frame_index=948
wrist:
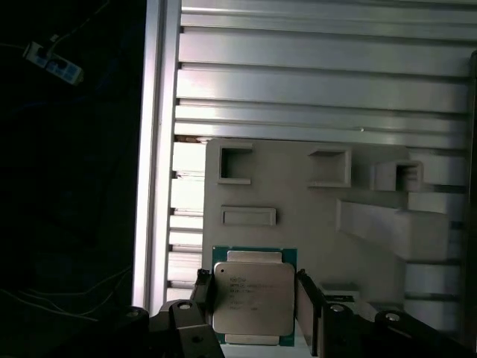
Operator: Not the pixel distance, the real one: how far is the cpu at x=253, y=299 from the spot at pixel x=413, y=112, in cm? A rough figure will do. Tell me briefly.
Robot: Estimated: 28 cm.
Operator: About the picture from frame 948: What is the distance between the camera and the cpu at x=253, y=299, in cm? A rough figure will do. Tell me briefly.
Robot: Roughly 15 cm.
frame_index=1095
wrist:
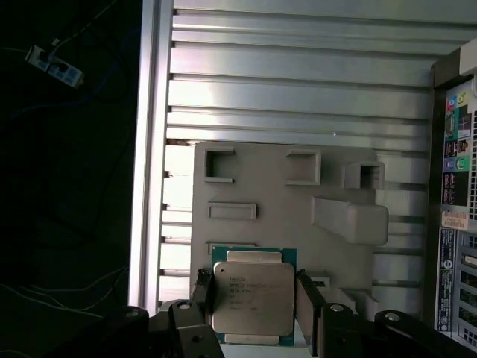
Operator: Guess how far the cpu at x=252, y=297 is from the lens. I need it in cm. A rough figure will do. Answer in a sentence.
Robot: That's 14 cm.
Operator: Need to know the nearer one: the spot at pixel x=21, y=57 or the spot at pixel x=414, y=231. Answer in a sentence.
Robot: The nearer one is the spot at pixel x=414, y=231.
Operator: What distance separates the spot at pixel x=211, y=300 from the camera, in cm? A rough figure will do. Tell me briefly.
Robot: Somewhere near 14 cm.
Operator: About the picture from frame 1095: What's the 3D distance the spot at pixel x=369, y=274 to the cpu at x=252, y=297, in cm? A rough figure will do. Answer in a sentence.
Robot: They're about 26 cm apart.
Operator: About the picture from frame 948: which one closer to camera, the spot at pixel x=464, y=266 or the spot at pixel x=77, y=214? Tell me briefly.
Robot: Closer: the spot at pixel x=464, y=266
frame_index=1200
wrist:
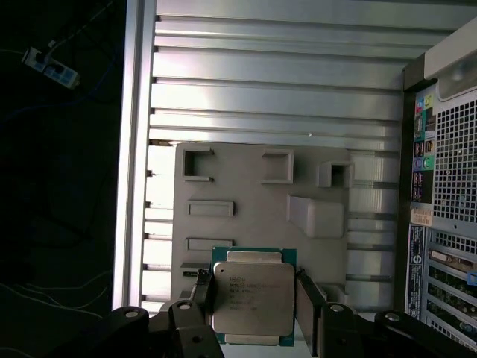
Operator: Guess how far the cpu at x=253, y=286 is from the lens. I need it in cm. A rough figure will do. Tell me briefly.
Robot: 15 cm from the camera.
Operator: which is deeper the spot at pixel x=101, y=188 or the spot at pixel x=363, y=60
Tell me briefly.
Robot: The spot at pixel x=101, y=188, I'd say.
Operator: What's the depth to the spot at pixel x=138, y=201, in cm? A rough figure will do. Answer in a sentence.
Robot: That's 37 cm.
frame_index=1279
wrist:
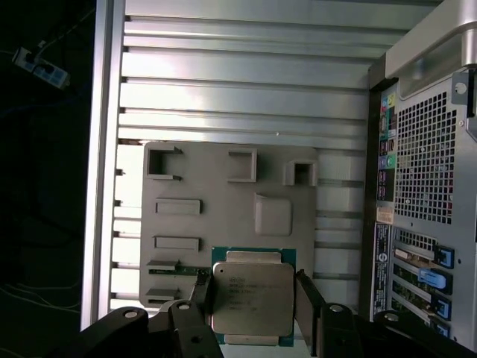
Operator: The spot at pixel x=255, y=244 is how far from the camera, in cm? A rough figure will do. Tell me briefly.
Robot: 37 cm or so.
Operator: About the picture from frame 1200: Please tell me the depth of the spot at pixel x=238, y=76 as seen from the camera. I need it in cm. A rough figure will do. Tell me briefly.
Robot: 37 cm.
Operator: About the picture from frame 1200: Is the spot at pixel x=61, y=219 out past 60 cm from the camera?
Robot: yes
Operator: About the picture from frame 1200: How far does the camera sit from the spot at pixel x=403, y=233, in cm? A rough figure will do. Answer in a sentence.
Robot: It's roughly 35 cm from the lens.
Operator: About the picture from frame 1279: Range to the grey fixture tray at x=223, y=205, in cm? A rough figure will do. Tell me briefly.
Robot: Close to 37 cm.
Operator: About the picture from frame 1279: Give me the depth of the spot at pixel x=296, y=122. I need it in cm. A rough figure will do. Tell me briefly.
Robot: Looks like 38 cm.
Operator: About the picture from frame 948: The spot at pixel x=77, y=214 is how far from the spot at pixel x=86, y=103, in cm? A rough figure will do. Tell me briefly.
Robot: Straight line: 44 cm.
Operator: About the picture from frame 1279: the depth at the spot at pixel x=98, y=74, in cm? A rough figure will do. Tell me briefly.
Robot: 38 cm or so.
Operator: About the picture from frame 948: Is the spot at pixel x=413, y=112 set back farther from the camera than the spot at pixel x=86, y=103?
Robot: no
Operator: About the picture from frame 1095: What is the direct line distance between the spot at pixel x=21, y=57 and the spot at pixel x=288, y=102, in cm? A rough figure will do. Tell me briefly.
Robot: Best guess: 134 cm.
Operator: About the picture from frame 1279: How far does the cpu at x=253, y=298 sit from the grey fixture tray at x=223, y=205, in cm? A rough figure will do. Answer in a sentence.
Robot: They're about 22 cm apart.
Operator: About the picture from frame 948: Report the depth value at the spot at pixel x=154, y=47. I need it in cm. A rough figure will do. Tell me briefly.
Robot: 32 cm from the camera.
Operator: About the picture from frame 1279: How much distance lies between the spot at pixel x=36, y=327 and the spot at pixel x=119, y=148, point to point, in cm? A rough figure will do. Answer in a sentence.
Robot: It's about 130 cm.
